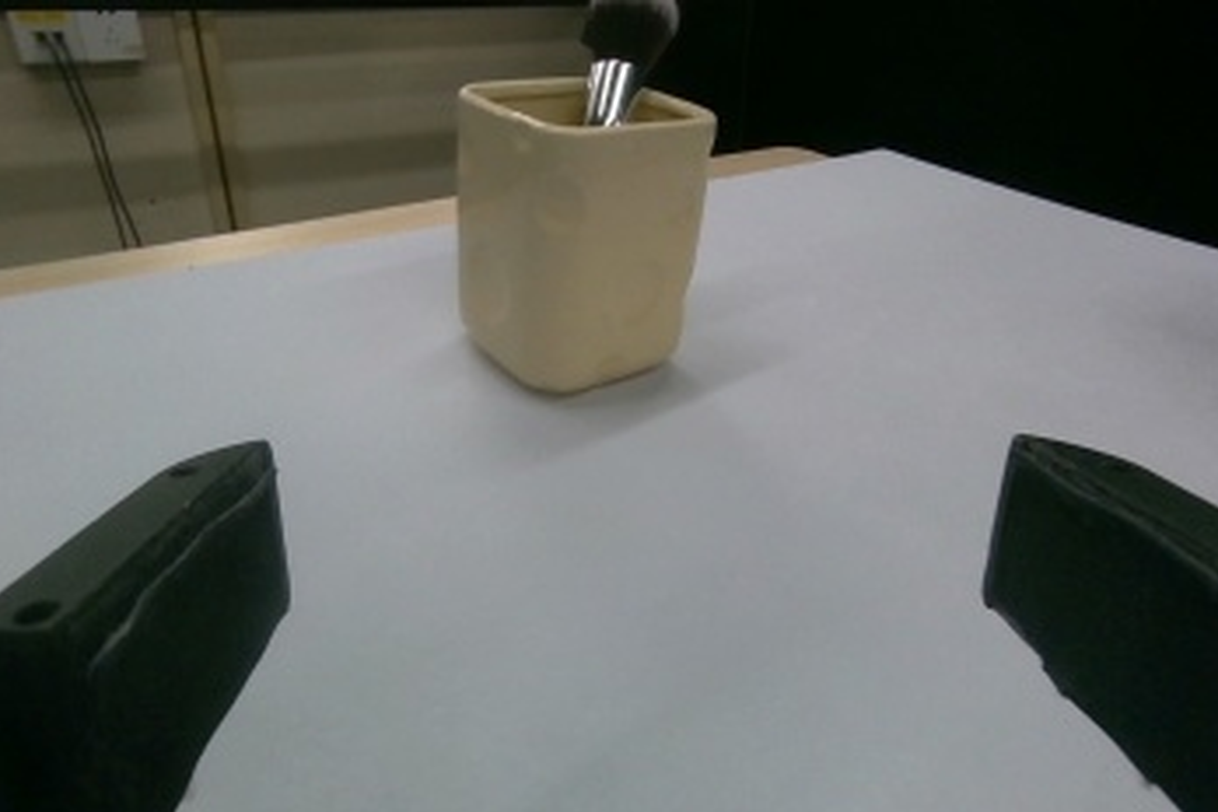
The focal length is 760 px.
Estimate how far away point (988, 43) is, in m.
1.06
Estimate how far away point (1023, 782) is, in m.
0.19
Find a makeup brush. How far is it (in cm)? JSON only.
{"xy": [635, 43], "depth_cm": 30.3}
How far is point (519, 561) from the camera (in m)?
0.24
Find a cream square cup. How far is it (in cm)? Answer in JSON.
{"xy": [579, 194], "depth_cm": 26.2}
